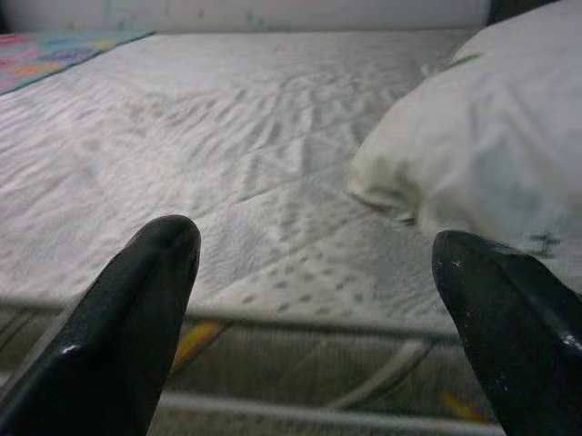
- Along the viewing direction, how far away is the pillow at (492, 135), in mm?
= 270
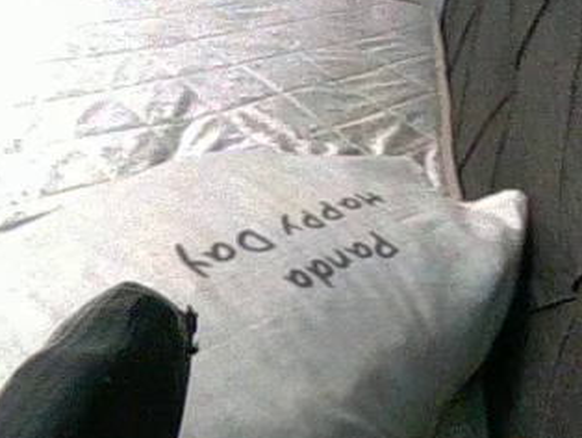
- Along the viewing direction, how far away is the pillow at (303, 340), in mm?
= 398
